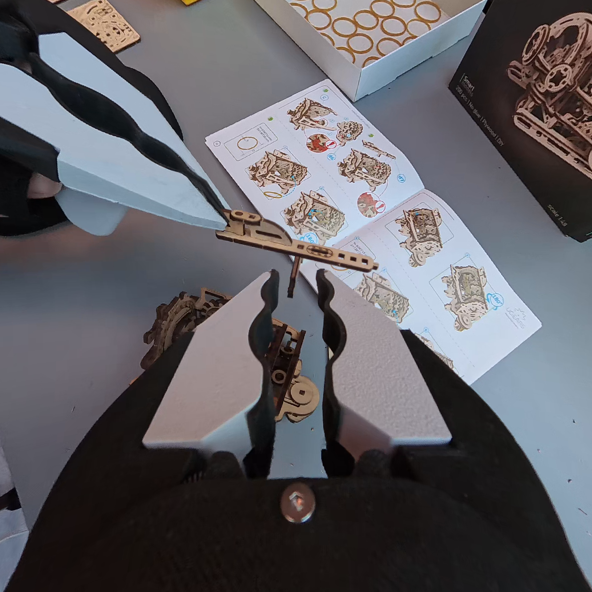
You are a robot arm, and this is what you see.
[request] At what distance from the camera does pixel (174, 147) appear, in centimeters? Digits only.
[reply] 13.5
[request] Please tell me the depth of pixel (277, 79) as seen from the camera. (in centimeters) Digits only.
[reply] 29.7
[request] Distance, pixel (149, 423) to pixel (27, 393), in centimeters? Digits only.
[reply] 21.9
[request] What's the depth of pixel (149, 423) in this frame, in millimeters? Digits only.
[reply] 68
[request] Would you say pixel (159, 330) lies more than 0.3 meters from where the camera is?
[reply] Nope
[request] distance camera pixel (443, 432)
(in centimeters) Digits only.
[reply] 6.4
